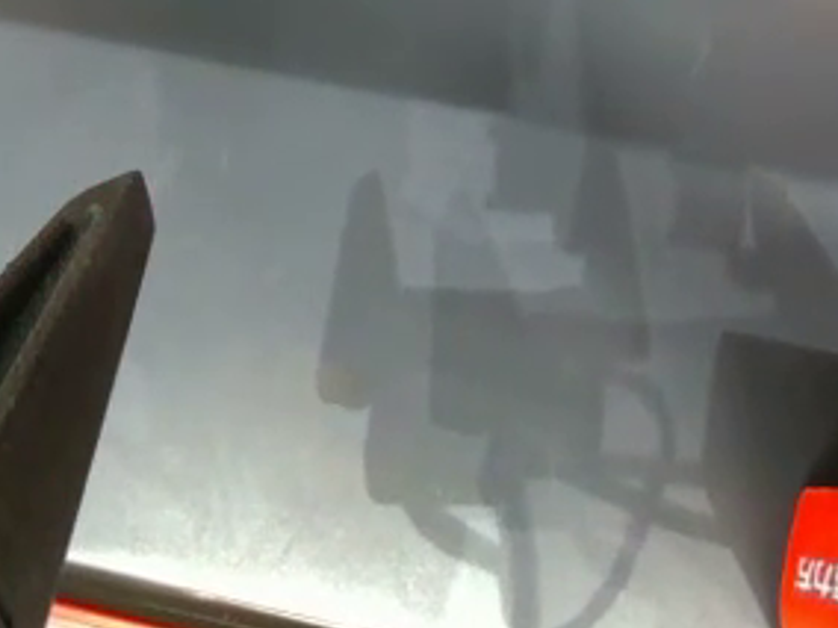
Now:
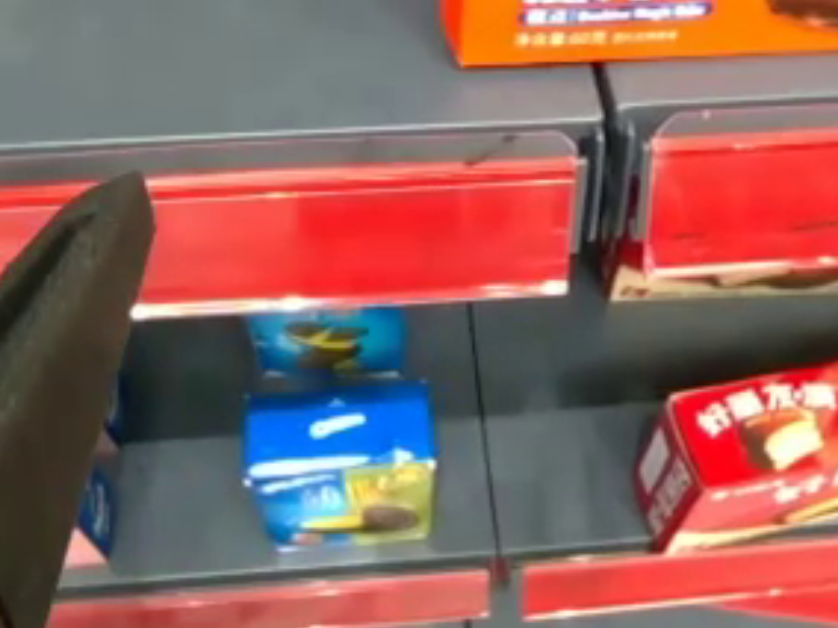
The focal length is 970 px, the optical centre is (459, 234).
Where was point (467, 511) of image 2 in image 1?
hidden
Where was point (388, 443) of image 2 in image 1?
hidden
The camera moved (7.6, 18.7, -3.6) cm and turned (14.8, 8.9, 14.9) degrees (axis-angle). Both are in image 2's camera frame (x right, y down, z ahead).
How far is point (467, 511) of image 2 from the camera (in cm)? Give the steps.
In image 1: hidden, so can't triangulate
Depth ≈ 64.7 cm
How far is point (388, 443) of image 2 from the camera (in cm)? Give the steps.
In image 1: hidden, so can't triangulate
Depth ≈ 52.5 cm
